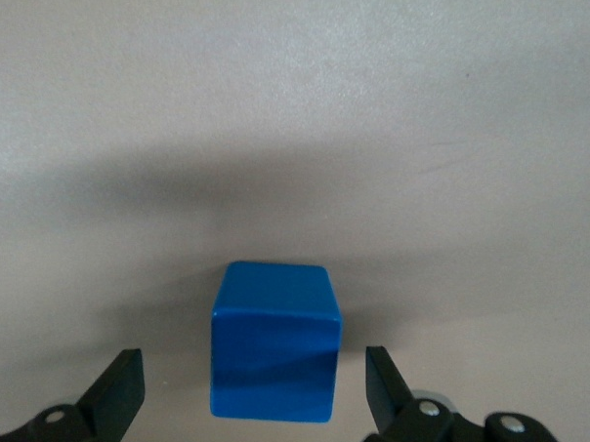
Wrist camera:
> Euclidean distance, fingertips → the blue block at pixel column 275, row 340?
About 1.1 in
